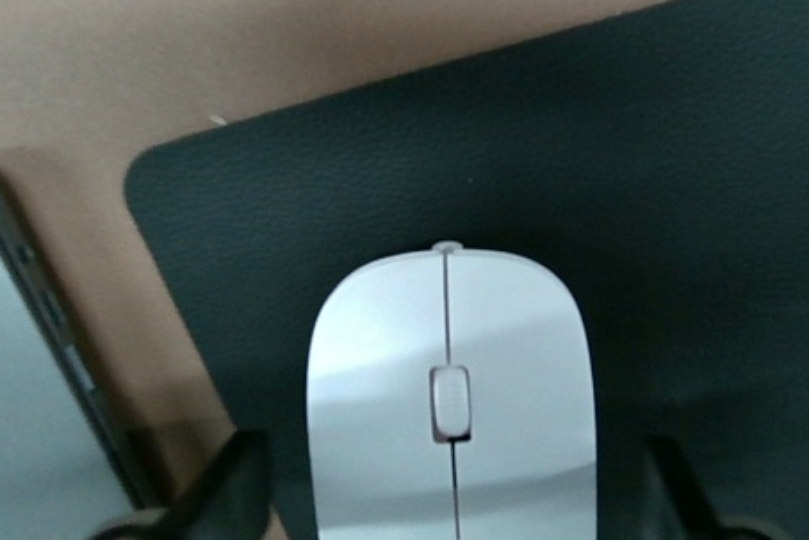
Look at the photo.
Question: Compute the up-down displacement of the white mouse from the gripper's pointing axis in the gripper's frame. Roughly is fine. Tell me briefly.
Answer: 20 mm up in the wrist view.

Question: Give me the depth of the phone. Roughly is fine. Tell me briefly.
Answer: 147 mm or so.

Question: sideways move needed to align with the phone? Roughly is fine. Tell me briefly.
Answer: Estimate: 90 mm left.

